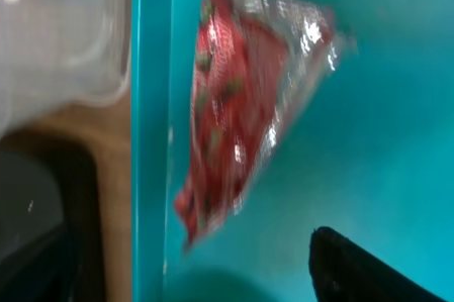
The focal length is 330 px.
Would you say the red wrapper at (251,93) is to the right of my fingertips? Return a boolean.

true

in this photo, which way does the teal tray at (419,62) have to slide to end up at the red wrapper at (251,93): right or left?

left

